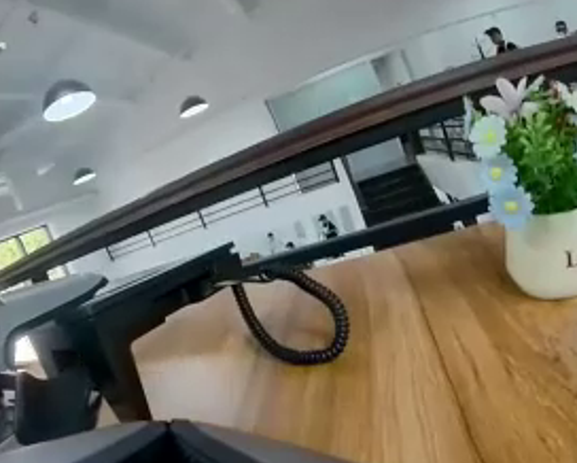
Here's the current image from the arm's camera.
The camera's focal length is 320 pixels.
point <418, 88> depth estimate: 55.9 centimetres.
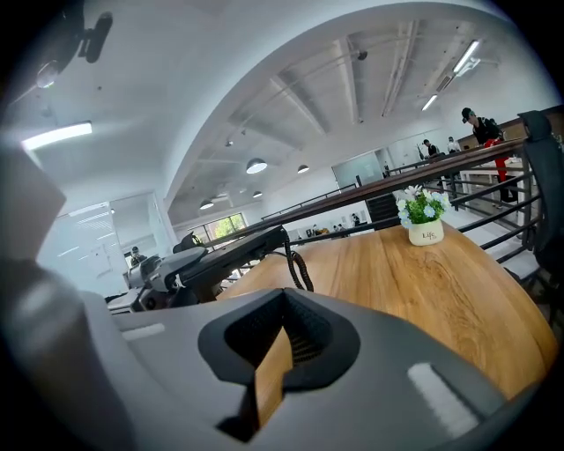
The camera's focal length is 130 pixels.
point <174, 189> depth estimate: 204.0 centimetres.
